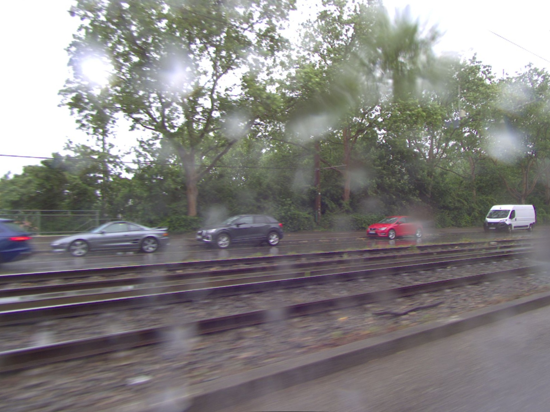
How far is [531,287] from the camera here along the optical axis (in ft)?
19.1

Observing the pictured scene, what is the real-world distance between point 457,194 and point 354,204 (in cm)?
1491

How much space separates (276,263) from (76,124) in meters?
15.0

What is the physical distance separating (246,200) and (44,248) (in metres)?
14.6

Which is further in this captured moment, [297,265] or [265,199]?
[265,199]

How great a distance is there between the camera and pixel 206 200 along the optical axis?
22.3 metres

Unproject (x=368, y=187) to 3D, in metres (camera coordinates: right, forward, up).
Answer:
(7.86, 28.02, 1.51)

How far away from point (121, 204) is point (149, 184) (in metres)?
4.19

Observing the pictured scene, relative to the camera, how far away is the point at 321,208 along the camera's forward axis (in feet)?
91.9

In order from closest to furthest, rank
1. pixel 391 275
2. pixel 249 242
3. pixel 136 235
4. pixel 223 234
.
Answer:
pixel 391 275 < pixel 136 235 < pixel 223 234 < pixel 249 242

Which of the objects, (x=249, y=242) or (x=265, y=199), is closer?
(x=249, y=242)

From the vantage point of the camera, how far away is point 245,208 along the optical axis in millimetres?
22642

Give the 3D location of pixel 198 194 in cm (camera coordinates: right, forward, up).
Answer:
(-561, 2526, 84)

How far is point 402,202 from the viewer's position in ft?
97.8

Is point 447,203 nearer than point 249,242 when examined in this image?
No

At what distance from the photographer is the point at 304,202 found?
26.9 meters

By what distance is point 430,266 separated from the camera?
832cm

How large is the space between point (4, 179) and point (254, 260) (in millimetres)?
16095

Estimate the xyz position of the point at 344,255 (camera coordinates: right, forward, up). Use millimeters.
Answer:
(2048, 9783, -1395)

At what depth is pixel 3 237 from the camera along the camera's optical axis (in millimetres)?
9213

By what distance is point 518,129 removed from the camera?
40.5m

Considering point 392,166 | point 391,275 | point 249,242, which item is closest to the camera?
point 391,275

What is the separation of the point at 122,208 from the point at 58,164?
583cm
